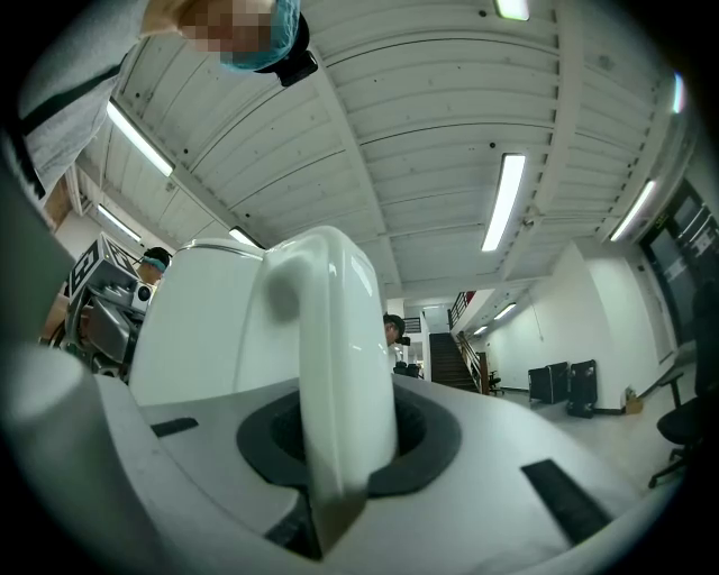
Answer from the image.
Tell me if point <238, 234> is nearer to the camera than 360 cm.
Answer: yes
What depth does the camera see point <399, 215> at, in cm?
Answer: 183.9 cm
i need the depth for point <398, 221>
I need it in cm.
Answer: 192.2 cm
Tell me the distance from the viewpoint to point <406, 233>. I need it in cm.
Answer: 201.4 cm
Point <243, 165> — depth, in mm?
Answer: 1320 mm
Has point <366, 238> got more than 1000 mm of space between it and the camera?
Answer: yes
